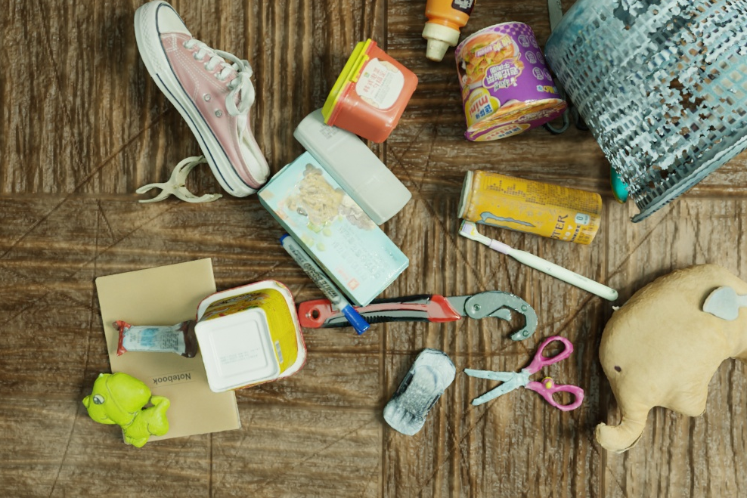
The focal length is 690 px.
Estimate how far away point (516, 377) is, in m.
0.779
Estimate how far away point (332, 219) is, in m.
0.756
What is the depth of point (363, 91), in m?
0.722
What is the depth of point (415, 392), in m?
0.777
